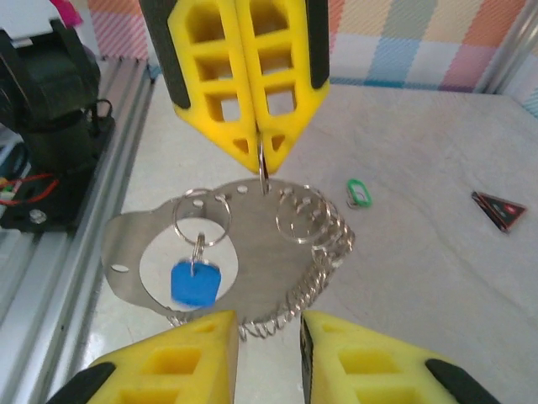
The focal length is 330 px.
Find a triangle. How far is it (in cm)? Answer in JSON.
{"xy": [500, 209], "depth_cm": 40.8}
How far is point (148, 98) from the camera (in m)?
0.529
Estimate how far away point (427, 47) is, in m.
0.658
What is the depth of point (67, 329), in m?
0.261
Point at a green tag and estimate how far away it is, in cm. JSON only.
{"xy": [360, 194], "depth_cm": 40.5}
